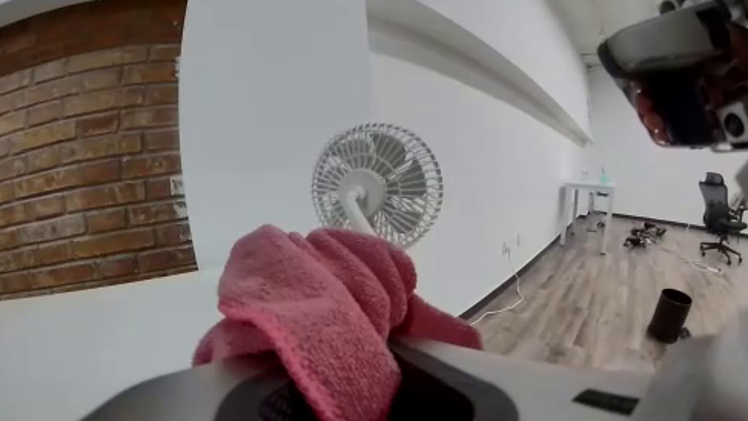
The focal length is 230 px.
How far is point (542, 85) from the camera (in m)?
1.173
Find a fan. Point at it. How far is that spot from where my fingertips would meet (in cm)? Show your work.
Where the fingertips would meet: pixel (367, 325), depth ≈ 11.0 cm
Fan: pixel (375, 175), depth ≈ 21.9 cm
Forward = object depth - fingertip depth = 21.9 - 11.0 = 10.9 cm
Right of the fingertips ≈ 1.4 cm
Down from the fingertips ≈ -9.4 cm
Total distance = sqrt(forward^2 + right^2 + down^2) = sqrt(10.9^2 + 1.4^2 + (-9.4)^2) = 14.5 cm
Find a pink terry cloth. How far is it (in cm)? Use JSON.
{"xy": [324, 298], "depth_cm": 8.5}
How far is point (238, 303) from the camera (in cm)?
8.1
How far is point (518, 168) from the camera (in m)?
1.335
